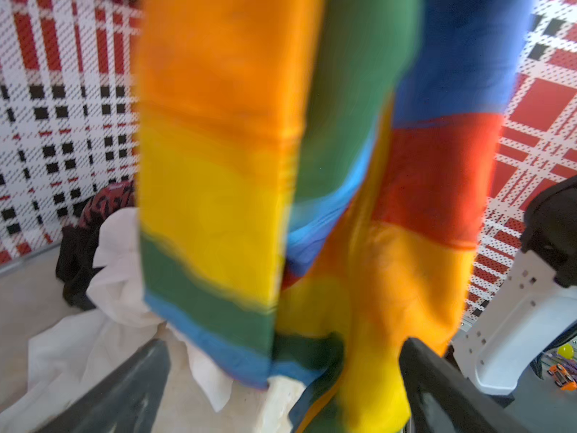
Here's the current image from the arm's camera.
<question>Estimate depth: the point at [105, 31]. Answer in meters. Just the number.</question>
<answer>0.435</answer>
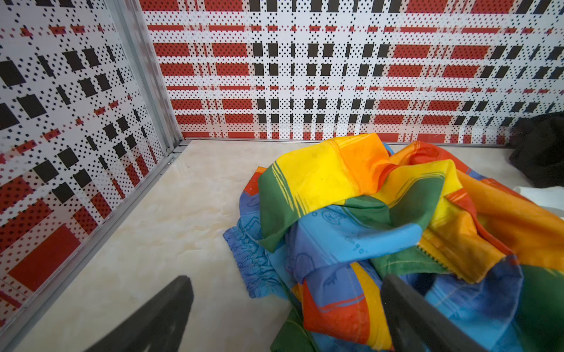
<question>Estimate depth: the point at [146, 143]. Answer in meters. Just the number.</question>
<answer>0.434</answer>
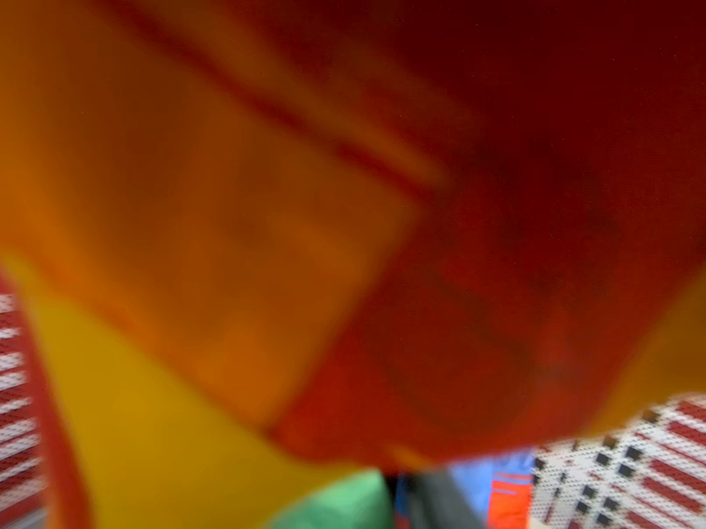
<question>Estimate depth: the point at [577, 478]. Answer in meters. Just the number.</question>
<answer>0.522</answer>
